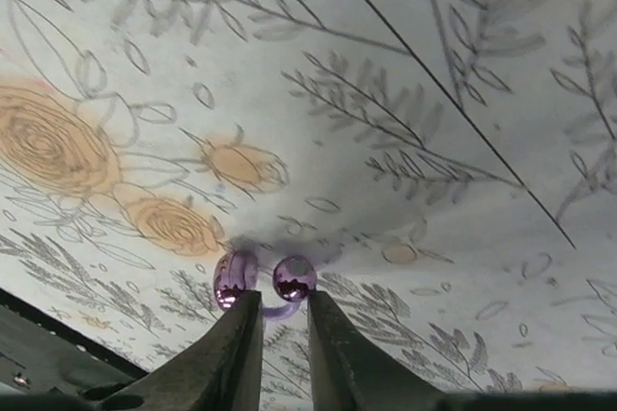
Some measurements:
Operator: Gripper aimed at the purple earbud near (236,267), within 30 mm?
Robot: Yes.
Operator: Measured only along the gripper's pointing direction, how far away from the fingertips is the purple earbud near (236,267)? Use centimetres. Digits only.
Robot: 1
